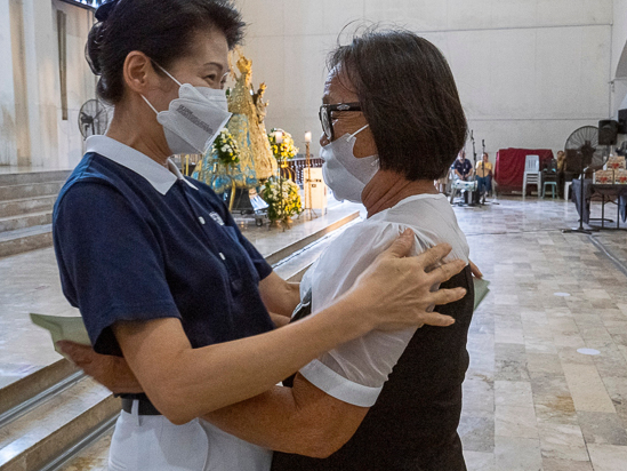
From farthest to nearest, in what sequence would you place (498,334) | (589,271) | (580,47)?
(580,47) → (589,271) → (498,334)

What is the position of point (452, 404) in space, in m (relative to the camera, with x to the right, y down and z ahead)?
(0.23, 0.28, 1.02)

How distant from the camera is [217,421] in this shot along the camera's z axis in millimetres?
957

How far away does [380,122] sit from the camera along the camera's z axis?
102 cm

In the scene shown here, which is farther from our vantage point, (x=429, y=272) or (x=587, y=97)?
(x=587, y=97)

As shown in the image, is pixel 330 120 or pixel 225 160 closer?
pixel 330 120

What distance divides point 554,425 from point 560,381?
0.63 meters

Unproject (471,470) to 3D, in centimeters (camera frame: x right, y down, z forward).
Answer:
(67, 99, 263)

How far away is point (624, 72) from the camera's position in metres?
14.5

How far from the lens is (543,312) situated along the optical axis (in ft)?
16.6

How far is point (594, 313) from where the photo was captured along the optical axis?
16.4 feet

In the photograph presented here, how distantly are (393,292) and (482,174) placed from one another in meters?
13.7

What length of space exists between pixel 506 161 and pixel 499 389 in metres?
12.8

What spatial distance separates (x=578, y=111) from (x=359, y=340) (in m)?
16.3

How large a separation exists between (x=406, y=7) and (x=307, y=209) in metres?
8.81

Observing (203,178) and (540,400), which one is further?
(203,178)

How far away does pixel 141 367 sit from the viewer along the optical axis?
89 cm

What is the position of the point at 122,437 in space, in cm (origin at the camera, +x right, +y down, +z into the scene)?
(-34, 36, 113)

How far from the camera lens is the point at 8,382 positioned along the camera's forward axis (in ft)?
8.98

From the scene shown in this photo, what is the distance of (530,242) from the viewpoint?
8483mm

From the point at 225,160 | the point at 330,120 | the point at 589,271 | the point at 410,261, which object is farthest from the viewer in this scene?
the point at 225,160

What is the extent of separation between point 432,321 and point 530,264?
6.56 m

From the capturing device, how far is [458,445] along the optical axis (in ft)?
3.59
